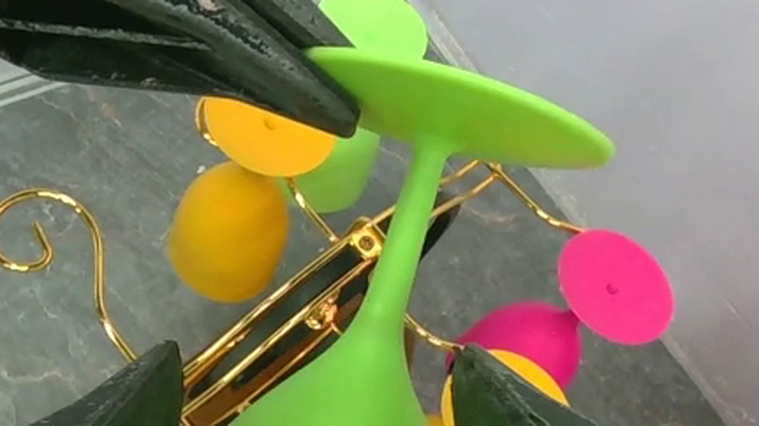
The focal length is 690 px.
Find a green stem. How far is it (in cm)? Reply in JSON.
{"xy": [391, 277], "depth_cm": 15.6}
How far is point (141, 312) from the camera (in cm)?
61.2
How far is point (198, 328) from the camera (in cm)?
61.5
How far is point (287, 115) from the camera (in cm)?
14.6
